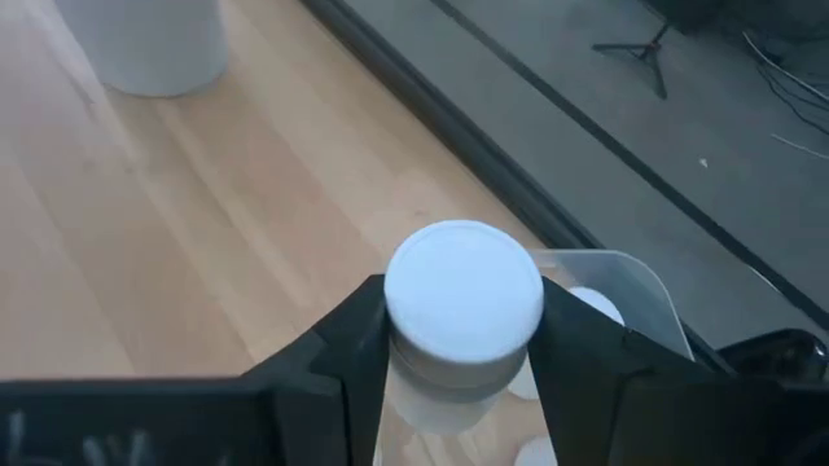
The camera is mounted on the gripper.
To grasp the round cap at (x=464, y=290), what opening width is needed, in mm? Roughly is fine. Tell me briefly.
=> I'd estimate 34 mm.
